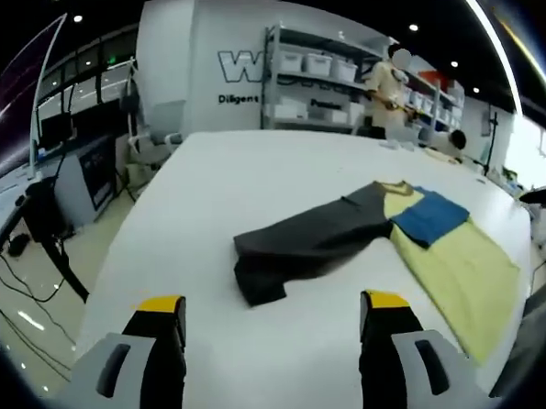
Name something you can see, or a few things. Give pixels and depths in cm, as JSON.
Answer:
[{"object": "white counter", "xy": [203, 188], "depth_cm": 36.4}, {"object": "grey sleeve", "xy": [308, 244], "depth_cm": 22.9}, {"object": "cuff", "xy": [254, 284], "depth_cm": 16.7}]

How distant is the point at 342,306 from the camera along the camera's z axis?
165 mm

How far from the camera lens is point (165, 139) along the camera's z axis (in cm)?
143.7

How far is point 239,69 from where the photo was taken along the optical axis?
2.050 m

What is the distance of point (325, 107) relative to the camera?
2582 millimetres

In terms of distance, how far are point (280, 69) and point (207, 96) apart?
3.281 feet

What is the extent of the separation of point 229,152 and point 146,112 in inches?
75.89

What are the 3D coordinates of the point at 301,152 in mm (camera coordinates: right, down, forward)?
(93, -170, 621)

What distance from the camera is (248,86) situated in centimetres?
220.3

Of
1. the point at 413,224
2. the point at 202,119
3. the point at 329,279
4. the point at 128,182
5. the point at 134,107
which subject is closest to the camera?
the point at 329,279

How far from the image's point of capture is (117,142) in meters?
1.458

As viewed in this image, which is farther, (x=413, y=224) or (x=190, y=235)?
(x=413, y=224)

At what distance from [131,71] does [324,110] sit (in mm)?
2633

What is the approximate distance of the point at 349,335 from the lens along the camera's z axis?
5.38 inches

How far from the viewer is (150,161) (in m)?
1.548

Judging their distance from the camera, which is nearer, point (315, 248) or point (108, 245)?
point (315, 248)

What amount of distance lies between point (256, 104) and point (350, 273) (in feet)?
8.499

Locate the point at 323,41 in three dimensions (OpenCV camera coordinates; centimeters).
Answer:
(61.9, -198.1, 169.7)
